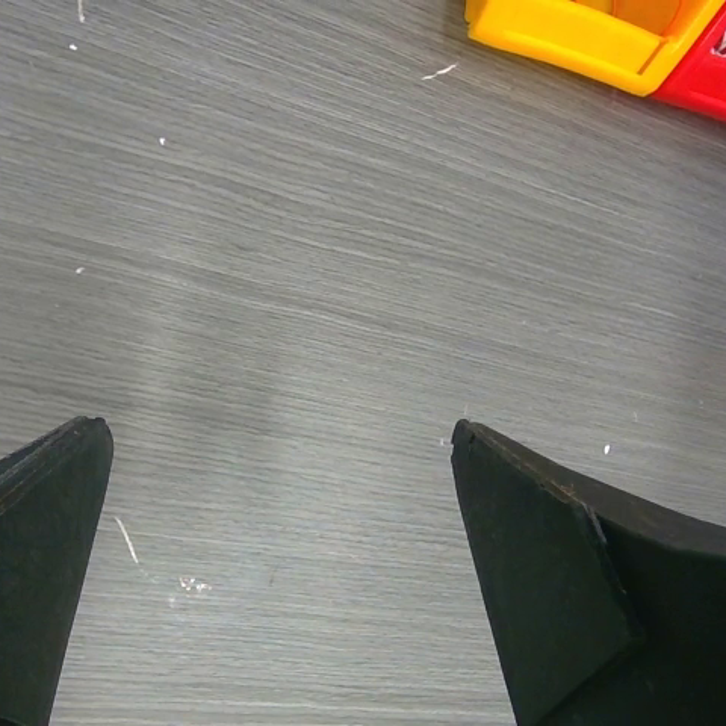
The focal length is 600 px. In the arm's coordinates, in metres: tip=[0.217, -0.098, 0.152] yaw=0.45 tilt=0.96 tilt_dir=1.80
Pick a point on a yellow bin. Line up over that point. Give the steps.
Yellow bin: at (626, 44)
Spot straight below the gripper: (193, 419)
Gap right in the image ≈ 0.217 m
Gap up in the image ≈ 0.196 m
Image right, in the arm's axes = (cos(yaw), sin(yaw)) = (cos(0.45), sin(0.45)) = (0.900, 0.435)
Image up, in the arm's axes = (-sin(yaw), cos(yaw)) = (-0.435, 0.900)
Move = gap right × image right + gap up × image up = 0.217 × (0.900, 0.435) + 0.196 × (-0.435, 0.900) = (0.110, 0.271) m
Goal = tip + move = (0.217, -0.098) + (0.110, 0.271) = (0.327, 0.173) m
Length of the move = √(0.110² + 0.271²) = 0.292 m
Lined up to begin with (within 0.02 m)? 0.292 ≥ 0.02, so no
